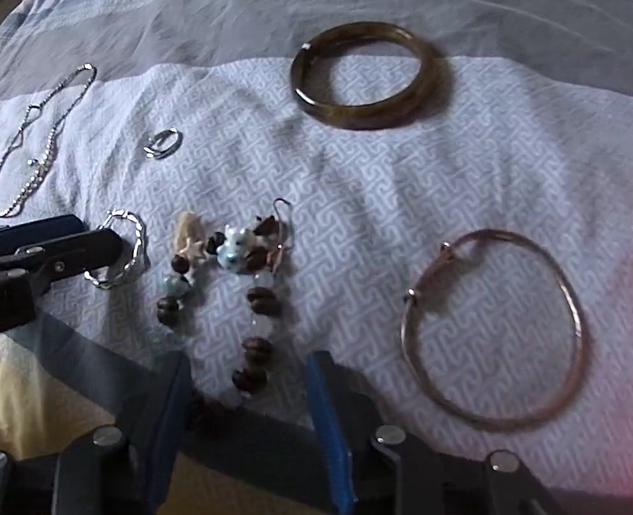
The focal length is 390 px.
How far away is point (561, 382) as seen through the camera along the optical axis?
10.8 cm

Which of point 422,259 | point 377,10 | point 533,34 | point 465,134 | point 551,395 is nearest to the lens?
point 551,395

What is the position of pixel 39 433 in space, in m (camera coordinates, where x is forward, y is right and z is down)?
(0.131, -0.121, 0.081)

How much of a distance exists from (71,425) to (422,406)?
5.43 inches

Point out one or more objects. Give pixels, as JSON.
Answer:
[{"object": "dark brown bangle", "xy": [360, 75]}, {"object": "thin copper bangle", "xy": [496, 327]}]

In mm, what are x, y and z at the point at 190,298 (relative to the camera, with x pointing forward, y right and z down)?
(147, -49, 16)

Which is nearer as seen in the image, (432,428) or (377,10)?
(432,428)

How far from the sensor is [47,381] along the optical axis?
0.466 ft

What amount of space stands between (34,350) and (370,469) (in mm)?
168

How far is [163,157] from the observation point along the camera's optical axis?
0.186m

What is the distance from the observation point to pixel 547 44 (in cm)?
17.3

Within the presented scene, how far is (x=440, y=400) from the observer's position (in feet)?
0.371

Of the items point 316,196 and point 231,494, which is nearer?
point 231,494

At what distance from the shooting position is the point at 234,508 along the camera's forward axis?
0.347 feet

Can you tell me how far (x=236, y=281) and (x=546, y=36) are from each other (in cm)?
22.5

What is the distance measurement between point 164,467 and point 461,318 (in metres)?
0.100

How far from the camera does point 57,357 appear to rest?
146 millimetres

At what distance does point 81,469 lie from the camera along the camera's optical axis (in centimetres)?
5.8
